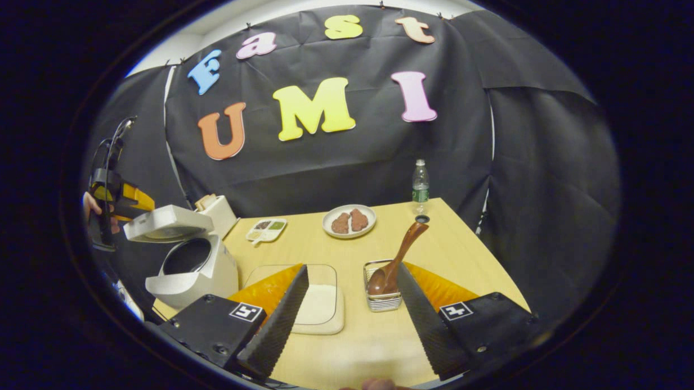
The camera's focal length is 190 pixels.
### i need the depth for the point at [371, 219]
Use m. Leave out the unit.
0.625

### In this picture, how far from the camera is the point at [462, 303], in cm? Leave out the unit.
6.4

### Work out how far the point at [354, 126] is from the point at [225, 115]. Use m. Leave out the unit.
0.647

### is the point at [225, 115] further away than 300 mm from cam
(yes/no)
yes

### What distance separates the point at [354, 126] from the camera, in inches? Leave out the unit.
28.9

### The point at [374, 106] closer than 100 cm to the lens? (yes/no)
yes

